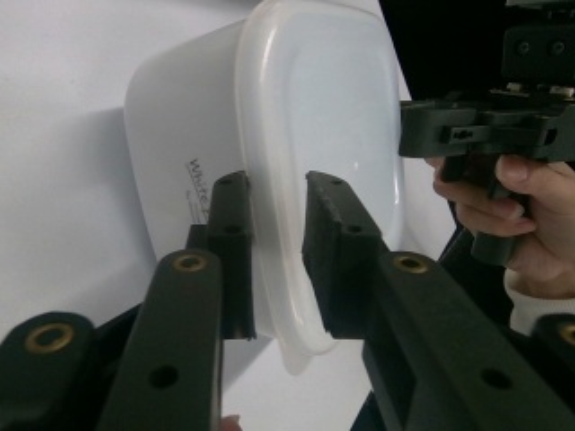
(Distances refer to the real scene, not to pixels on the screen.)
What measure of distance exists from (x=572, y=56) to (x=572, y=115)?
53 millimetres

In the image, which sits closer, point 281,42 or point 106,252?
point 281,42

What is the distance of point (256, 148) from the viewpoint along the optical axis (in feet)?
0.345

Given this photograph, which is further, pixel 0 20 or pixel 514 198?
pixel 514 198

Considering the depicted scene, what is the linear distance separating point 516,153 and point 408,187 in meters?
0.229

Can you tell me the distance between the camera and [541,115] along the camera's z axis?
196 mm

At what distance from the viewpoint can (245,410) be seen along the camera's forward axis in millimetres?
175

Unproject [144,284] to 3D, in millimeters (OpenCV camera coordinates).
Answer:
(-56, 27, 147)

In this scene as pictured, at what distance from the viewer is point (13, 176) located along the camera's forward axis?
4.58 inches

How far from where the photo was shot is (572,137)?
211mm

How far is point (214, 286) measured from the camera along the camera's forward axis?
0.065 m

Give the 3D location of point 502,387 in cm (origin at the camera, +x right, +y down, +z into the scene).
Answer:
(2.6, 2.1, 4.9)

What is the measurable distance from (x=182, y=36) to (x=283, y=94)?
118mm

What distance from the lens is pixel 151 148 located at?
14.0 centimetres

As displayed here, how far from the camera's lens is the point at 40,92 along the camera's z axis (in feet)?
0.424

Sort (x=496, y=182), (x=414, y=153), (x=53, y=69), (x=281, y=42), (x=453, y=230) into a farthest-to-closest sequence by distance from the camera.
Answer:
(x=453, y=230) > (x=496, y=182) > (x=414, y=153) > (x=53, y=69) > (x=281, y=42)

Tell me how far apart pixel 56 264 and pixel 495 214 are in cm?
24.7
